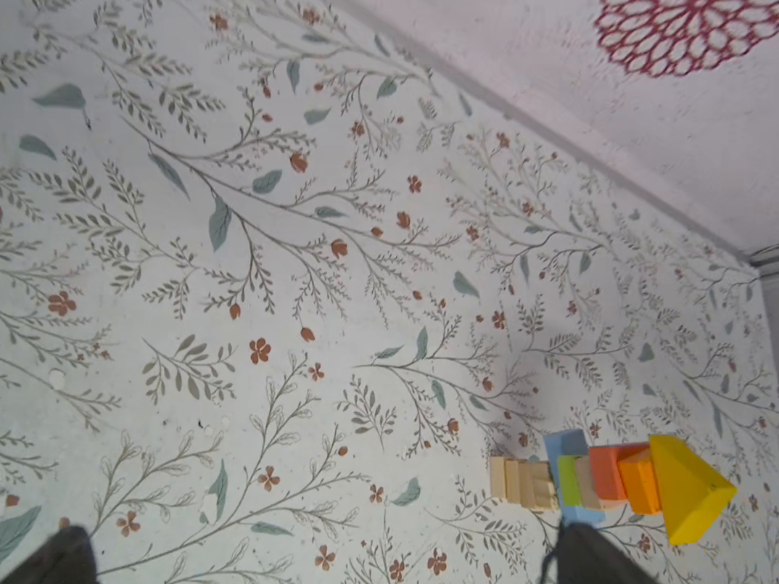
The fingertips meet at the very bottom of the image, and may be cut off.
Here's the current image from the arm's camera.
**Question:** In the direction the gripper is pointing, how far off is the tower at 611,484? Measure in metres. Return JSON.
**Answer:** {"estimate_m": 0.151}

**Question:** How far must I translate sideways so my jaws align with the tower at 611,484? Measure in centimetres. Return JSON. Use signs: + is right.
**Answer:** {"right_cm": 17.3}

